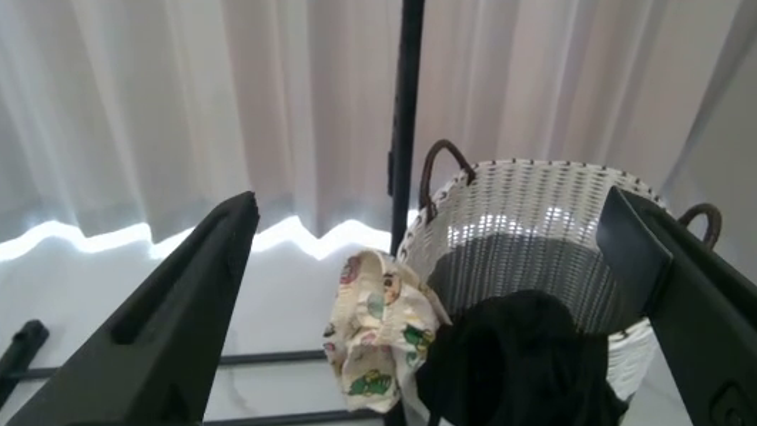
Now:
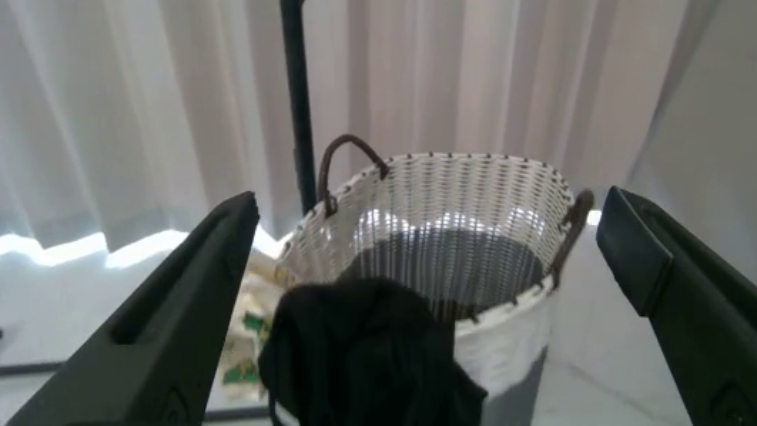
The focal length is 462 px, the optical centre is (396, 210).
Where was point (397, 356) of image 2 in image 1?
[558, 370]
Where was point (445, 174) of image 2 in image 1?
[525, 180]
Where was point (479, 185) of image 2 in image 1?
[556, 192]
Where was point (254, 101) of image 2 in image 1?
[307, 101]
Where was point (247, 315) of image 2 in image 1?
[408, 327]
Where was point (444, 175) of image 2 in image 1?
[523, 182]
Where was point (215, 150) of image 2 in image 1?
[263, 149]
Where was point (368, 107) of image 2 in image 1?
[419, 109]
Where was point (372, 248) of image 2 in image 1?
[450, 253]
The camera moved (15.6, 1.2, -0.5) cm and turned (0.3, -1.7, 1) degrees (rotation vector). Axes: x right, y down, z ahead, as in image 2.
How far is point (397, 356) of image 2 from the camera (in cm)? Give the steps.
In image 1: (558, 370)
Lens distortion: small
Without the rotation = (558, 370) rotated by (-0.3, 1.7, -1) degrees = (577, 371)
Parallax in x = 577 - 397 = 180 px
Pixels from centre = 577 - 396 = 181 px
Depth = (focal length * move right - pixels from centre * move ahead) / parallax = (462 * 15.6 - 181 * (-0.5)) / 180 = (7207.2 - (-90.5)) / 180 = 7297.7 / 180 = 40.5 cm
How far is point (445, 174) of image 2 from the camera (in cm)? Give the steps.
In image 1: (525, 180)
Lens distortion: small
Without the rotation = (525, 180) rotated by (-0.3, 1.7, -1) degrees = (539, 180)
Parallax in x = 539 - 445 = 94 px
Pixels from centre = 539 - 396 = 143 px
Depth = (focal length * move right - pixels from centre * move ahead) / parallax = (462 * 15.6 - 143 * (-0.5)) / 94 = (7207.2 - (-71.5)) / 94 = 7278.7 / 94 = 77.4 cm
